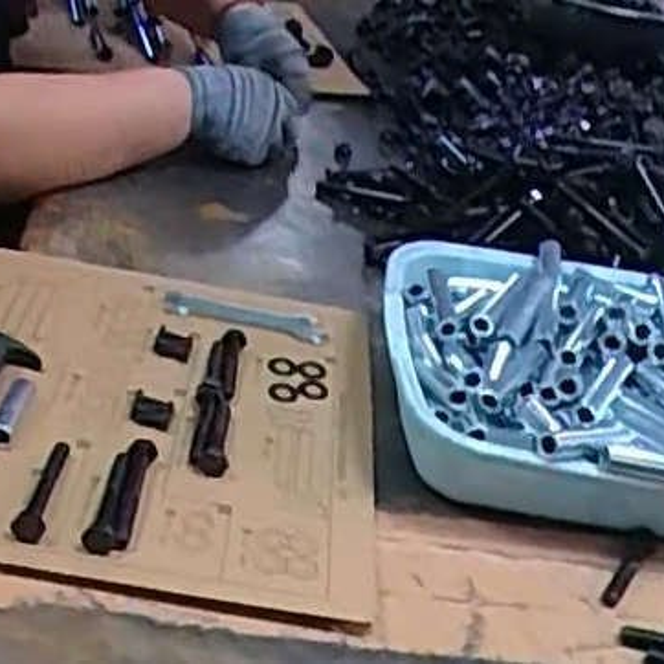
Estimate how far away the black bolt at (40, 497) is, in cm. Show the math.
Opposite edges: (70, 449), (19, 542)
Real span ≈ 5.6 cm
Apparent span = sqrt((70 - 19)^2 + (542 - 449)^2) = 106 px
Focal length ≈ 1110 px
Distance = focal length * real span / apparent span = 1110 * 5.6 / 106 = 58.6 cm
